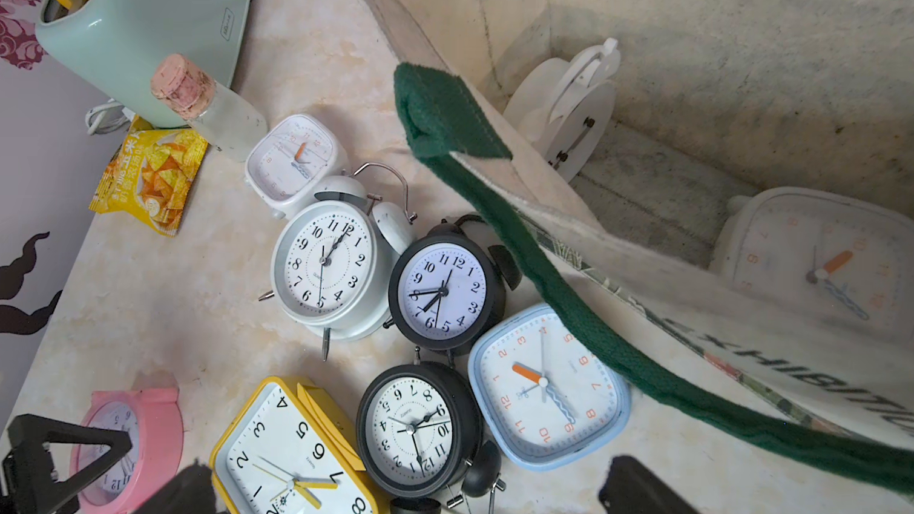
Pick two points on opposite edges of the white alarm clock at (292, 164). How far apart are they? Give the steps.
Real size ≈ 9.2 cm
Endpoints: (260, 196), (329, 131)
Apparent size = √((329 − 260)² + (196 − 131)²) = 95 px
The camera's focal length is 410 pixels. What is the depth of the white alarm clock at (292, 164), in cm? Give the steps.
Distance from the camera = focal length × real size / apparent size = 410 × 9.2 / 95 = 39.7 cm
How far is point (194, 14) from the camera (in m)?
0.468
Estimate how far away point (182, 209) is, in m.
0.499
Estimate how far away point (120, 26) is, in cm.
39.9
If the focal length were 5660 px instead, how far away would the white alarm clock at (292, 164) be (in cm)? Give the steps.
Distance from the camera = focal length × real size / apparent size = 5660 × 9.2 / 95 = 548.1 cm
